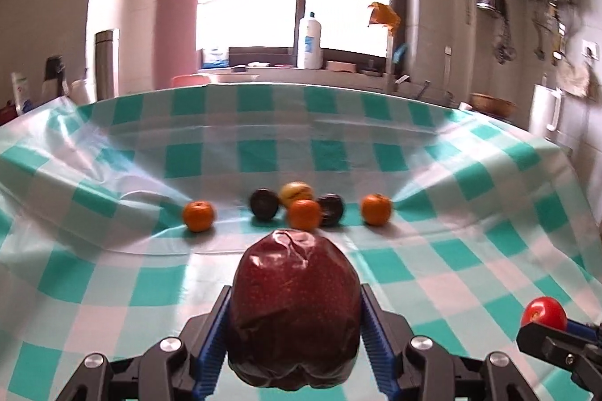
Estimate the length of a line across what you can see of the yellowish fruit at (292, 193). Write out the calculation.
Real span ~ 4.3 cm
Edge pixels: (279, 199), (311, 186)
Span in pixels = sqrt((311 - 279)**2 + (199 - 186)**2) = 35 px
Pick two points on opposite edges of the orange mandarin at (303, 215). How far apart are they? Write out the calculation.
Real span ~ 4.1 cm
Edge pixels: (286, 215), (322, 215)
Span in pixels = 322 - 286 = 36 px
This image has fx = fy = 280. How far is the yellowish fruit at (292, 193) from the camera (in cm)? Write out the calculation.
Depth = focal length * real span / span in pixels = 280 * 4.3 / 35 = 34.4 cm
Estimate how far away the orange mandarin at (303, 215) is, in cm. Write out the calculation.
Depth = focal length * real span / span in pixels = 280 * 4.1 / 36 = 31.9 cm
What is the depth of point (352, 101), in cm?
46.3
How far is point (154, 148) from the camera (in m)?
0.372
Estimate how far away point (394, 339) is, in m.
0.079
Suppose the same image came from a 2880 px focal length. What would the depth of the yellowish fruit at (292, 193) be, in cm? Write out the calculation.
Depth = focal length * real span / span in pixels = 2880 * 4.3 / 35 = 353.8 cm
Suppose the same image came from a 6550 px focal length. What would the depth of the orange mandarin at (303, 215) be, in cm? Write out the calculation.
Depth = focal length * real span / span in pixels = 6550 * 4.1 / 36 = 746.0 cm
